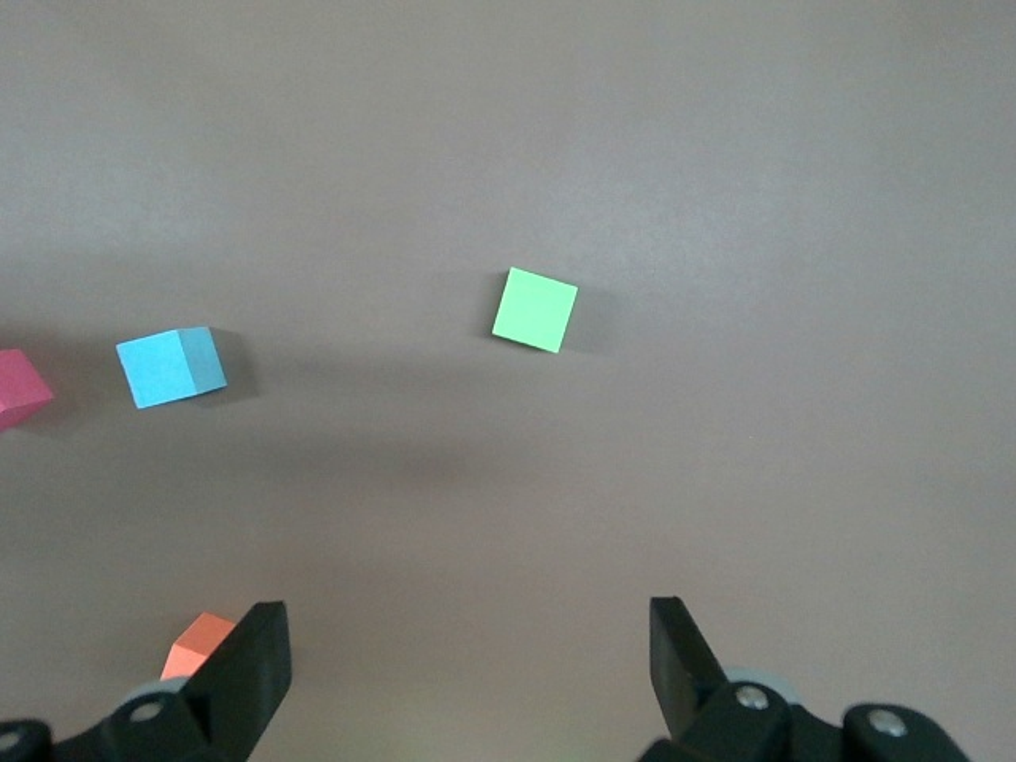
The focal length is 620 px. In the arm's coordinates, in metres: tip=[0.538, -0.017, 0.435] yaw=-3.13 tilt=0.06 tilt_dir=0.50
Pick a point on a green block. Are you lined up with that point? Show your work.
Green block: at (535, 308)
Where the gripper would land: (521, 378)
Error right in the image: about 0.015 m
Error up in the image: about 0.069 m
Image right, in the arm's axes = (cos(yaw), sin(yaw)) = (cos(-3.13), sin(-3.13)) = (-1.000, -0.012)
Image up, in the arm's axes = (-sin(yaw), cos(yaw)) = (0.012, -1.000)
Move = error right * image right + error up * image up = 0.015 * (-1.000, -0.012) + 0.069 * (0.012, -1.000) = (-0.014, -0.069) m
New position = tip + move = (0.538, -0.017) + (-0.014, -0.069) = (0.524, -0.086) m
Distance to move = sqrt((-0.014)^2 + (-0.069)^2) = 0.070 m
Lined up (within 0.02 m)? 0.070 >= 0.02, so no
